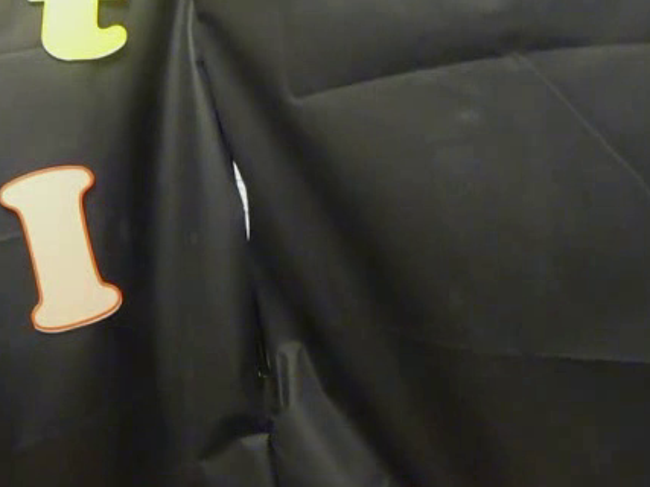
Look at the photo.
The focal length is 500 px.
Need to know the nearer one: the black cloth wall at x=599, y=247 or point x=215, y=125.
The black cloth wall at x=599, y=247 is nearer the lens.
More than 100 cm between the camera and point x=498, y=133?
no
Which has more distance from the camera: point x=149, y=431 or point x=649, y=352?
Point x=149, y=431 is farther.
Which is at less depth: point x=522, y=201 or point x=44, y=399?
Pretty sure it's point x=522, y=201.
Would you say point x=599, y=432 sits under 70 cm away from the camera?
yes
